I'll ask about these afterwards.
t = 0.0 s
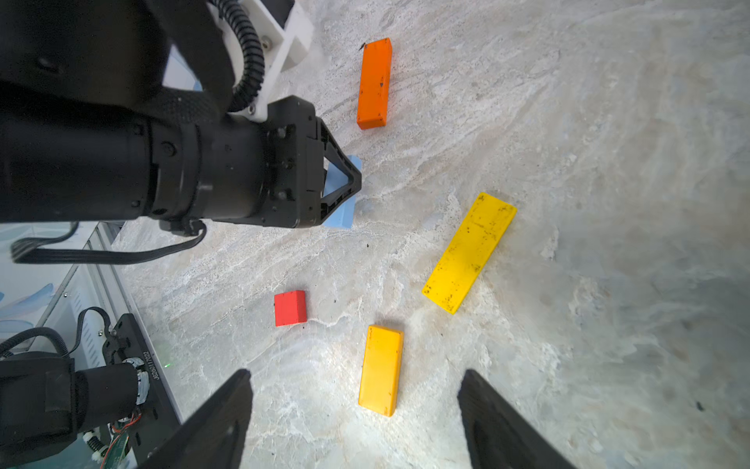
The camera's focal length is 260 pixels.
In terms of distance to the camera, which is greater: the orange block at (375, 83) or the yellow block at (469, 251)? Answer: The orange block.
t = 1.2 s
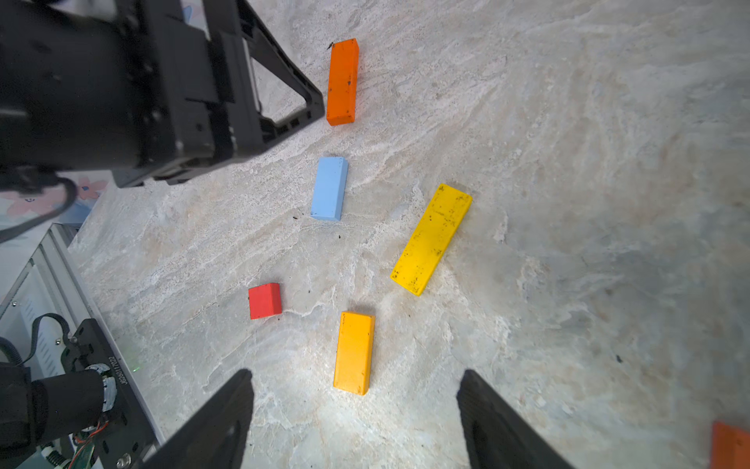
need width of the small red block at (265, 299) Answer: Somewhere near 3.4 centimeters.
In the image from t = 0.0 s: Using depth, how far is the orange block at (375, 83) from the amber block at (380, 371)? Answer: That's roughly 25.7 centimeters.
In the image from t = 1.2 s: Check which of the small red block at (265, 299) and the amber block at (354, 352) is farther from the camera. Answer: It would be the small red block.
